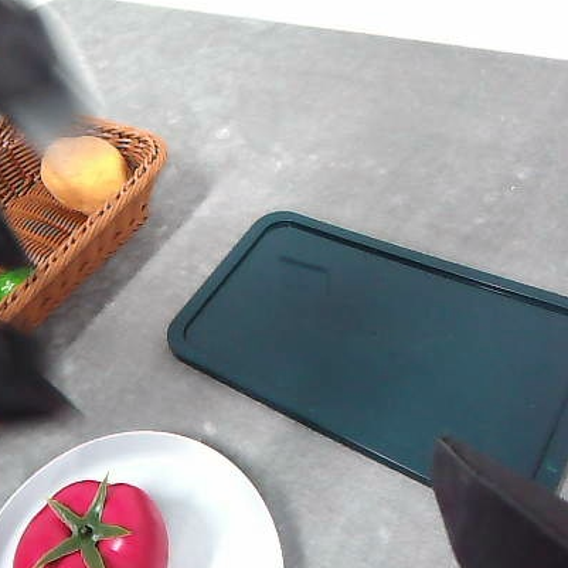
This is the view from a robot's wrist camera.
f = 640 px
Taken left-right from the claw, the dark tray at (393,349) is located 13.2 centimetres right.
The Euclidean distance from the gripper fingertips to the tomato is 22.3 centimetres.
The distance from the camera to the dark tray is 42.9 centimetres.
